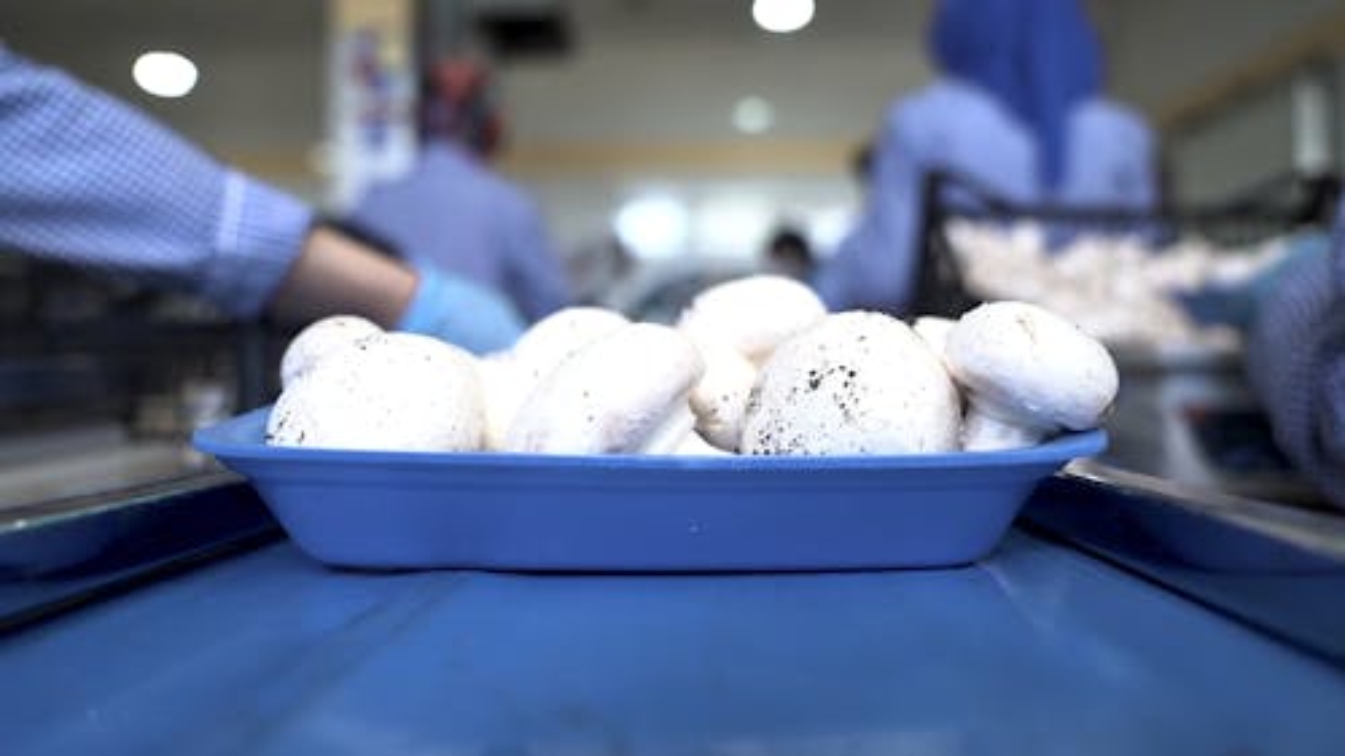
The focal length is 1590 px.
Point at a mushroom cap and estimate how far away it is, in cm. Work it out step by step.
Location: (383, 399)
Edge pixels: (273, 410), (480, 388)
Size in the image = √((480 − 273)² + (410 − 388)²) = 208 px
Actual size ≈ 5.1 cm
Depth = focal length × actual size / size in the image = 1590 × 5.1 / 208 = 39.0 cm
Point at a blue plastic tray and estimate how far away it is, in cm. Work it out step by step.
Location: (638, 507)
Edge pixels: (203, 450), (1098, 450)
Size in the image = 1098 − 203 = 895 px
Actual size ≈ 21.2 cm
Depth = focal length × actual size / size in the image = 1590 × 21.2 / 895 = 37.7 cm
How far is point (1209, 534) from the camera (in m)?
0.360
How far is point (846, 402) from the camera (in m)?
0.378
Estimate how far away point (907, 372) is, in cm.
38.0
